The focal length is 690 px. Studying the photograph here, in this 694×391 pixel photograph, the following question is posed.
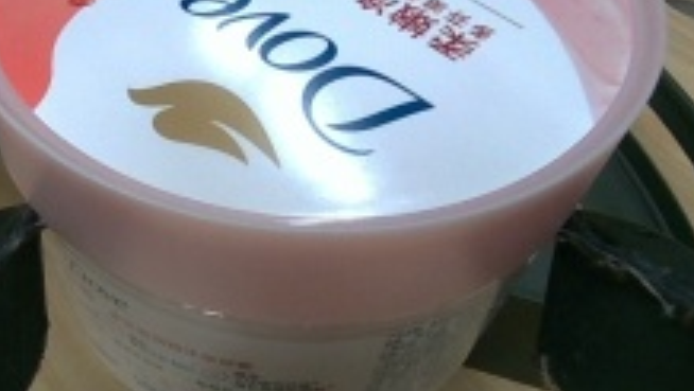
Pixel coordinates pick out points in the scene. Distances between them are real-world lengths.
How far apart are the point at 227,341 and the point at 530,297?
12.8cm

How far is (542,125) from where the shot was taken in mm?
73

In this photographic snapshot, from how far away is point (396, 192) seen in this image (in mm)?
65

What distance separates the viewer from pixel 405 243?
0.211 ft

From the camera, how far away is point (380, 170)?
6.6 cm

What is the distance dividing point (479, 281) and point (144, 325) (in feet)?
0.125

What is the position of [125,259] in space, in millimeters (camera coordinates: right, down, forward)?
(-23, 7, 69)

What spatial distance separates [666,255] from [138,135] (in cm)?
6.1

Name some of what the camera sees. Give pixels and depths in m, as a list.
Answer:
- tub (300, 74): 0.073 m

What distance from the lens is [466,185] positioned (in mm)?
67

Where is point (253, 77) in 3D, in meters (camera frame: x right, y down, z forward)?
(-0.010, -0.012, 0.072)

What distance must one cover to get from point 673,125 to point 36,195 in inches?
9.29

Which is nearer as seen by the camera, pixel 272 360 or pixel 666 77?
pixel 272 360

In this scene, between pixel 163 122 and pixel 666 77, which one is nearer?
pixel 163 122

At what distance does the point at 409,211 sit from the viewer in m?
0.064

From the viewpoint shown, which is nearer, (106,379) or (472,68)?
(472,68)

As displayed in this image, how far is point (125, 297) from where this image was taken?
0.076m

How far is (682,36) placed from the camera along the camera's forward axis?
0.357 metres
